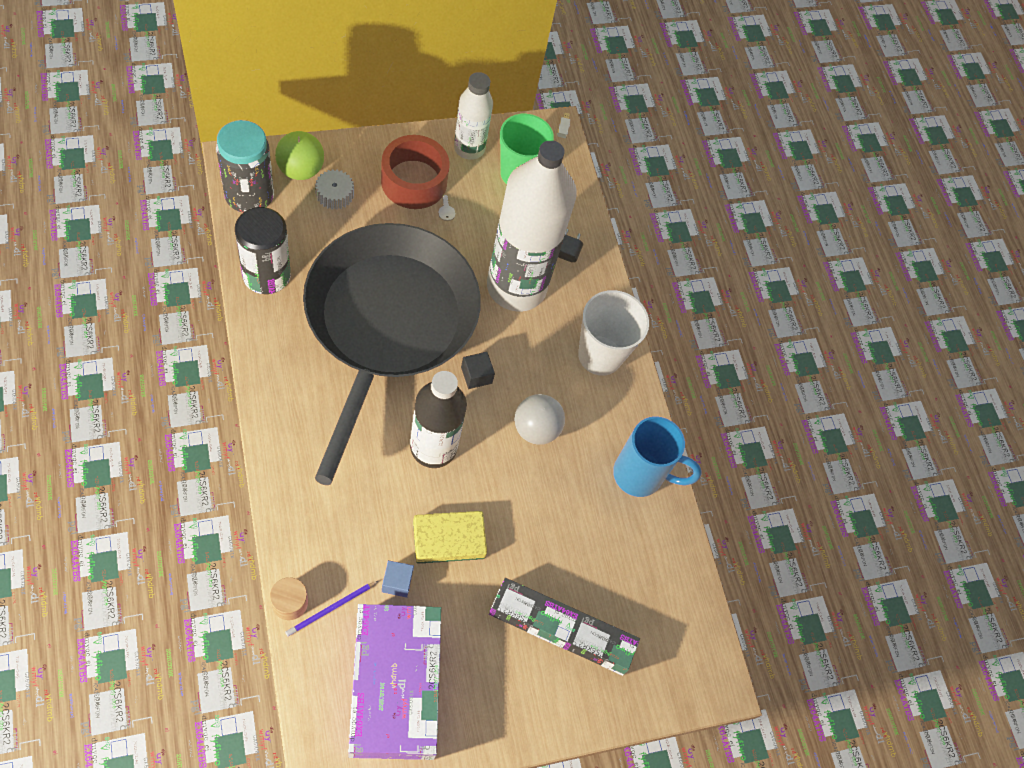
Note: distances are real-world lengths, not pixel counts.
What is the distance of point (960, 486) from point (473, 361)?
124.3cm

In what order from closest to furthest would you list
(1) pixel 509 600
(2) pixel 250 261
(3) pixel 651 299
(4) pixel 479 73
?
(1) pixel 509 600
(2) pixel 250 261
(4) pixel 479 73
(3) pixel 651 299

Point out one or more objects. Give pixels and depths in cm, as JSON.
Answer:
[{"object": "charger", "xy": [570, 248], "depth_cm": 161.5}, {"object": "cylinder", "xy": [289, 598], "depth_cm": 132.7}]

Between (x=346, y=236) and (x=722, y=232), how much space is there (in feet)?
3.76

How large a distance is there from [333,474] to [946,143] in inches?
75.37

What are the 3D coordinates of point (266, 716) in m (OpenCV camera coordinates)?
(-0.416, 0.564, 1.891)

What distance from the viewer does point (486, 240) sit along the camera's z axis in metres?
1.62

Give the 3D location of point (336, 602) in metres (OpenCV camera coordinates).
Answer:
(-0.214, 0.267, 1.362)

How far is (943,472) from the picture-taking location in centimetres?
226.3

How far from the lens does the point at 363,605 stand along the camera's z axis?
131.9cm

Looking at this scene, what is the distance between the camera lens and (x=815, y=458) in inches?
88.14

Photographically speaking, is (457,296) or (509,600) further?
(457,296)

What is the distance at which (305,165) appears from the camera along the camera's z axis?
5.192ft

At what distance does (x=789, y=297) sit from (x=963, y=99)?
78.1 cm

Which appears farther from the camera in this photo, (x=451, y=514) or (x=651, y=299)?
(x=651, y=299)

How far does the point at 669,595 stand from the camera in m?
1.43

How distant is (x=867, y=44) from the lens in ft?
9.04

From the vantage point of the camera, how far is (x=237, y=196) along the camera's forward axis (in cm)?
155.1
